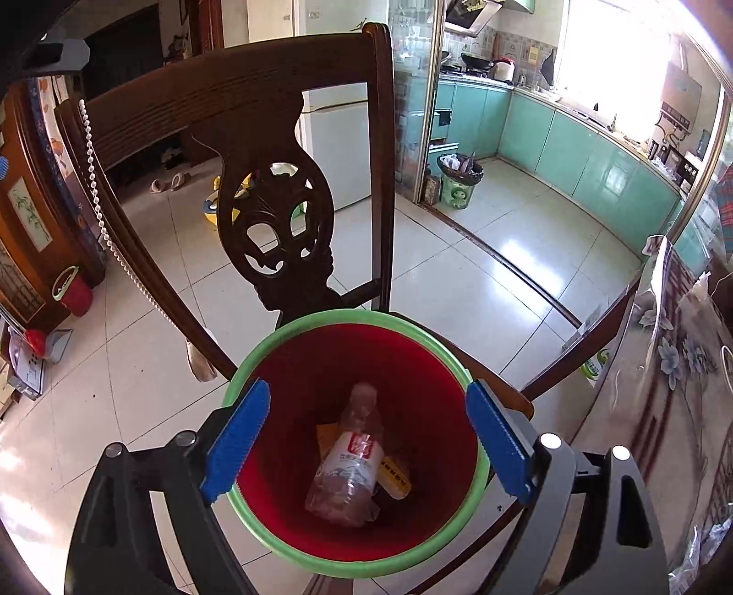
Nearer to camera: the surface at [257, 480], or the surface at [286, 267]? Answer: The surface at [257, 480]
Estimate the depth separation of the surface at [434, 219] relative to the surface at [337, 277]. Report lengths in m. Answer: 0.28 metres
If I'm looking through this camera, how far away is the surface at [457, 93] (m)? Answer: 1.41 metres
